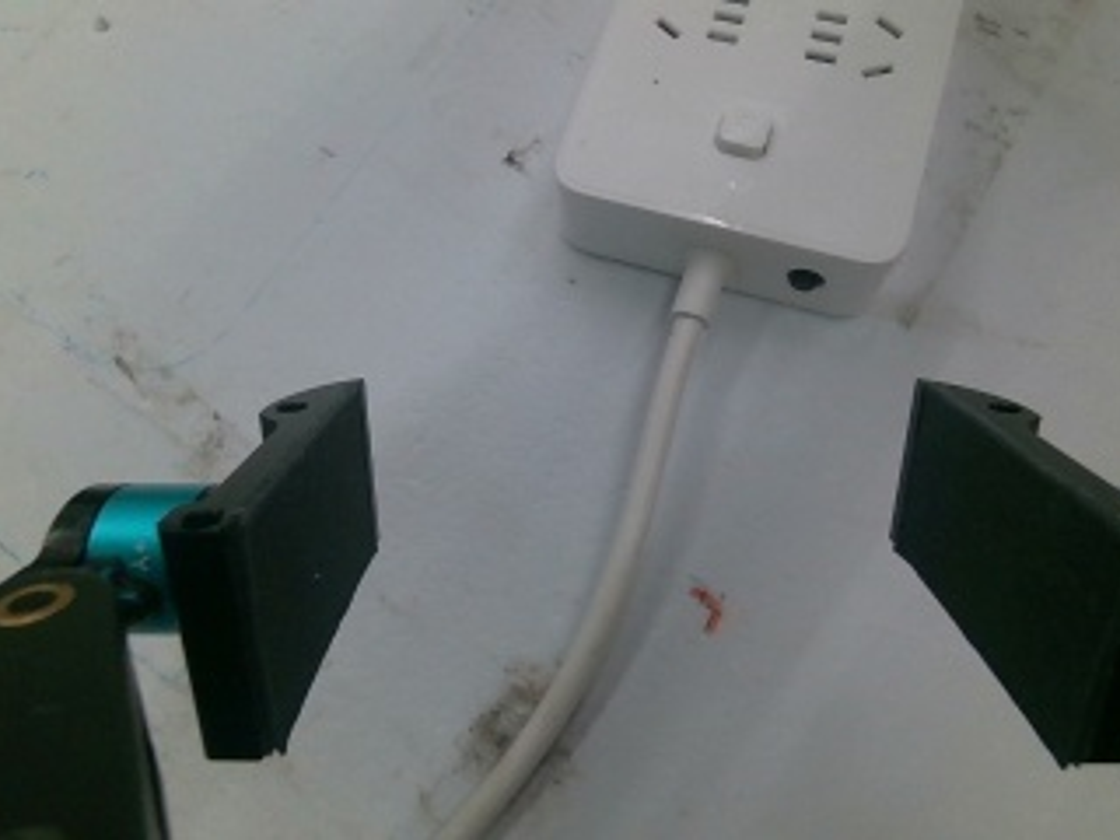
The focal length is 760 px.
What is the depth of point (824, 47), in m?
0.191
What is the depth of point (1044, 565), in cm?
8.0
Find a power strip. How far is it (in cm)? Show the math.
Position in the image: (743, 145)
Edges: (585, 87), (923, 164)
Size in the image = sqrt((923 - 585)^2 + (164 - 87)^2) = 347 px
Real size ≈ 8.4 cm
Distance from the camera = focal length * real size / size in the image = 760 * 8.4 / 347 = 18.4 cm
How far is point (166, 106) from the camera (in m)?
0.242
